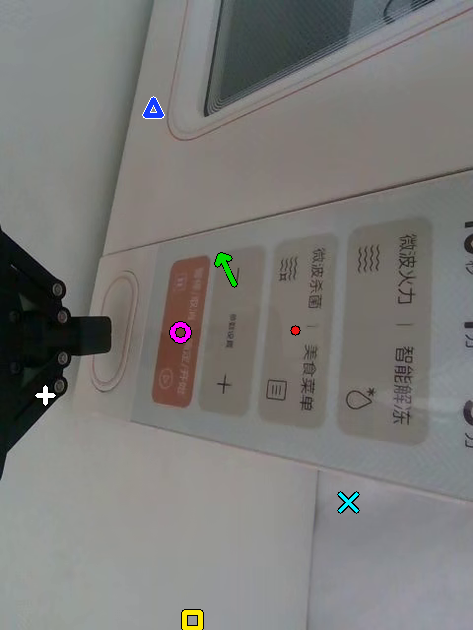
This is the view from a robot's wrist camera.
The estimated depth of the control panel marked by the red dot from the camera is 11.8cm.
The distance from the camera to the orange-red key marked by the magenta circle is 15.1cm.
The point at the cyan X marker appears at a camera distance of 38.3cm.
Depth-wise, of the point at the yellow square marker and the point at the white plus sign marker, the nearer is the point at the white plus sign marker.
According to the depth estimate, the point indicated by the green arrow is 14.7cm from the camera.
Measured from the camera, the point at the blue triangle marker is 20.8cm away.
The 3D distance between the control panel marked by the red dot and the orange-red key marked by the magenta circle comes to 5.1cm.
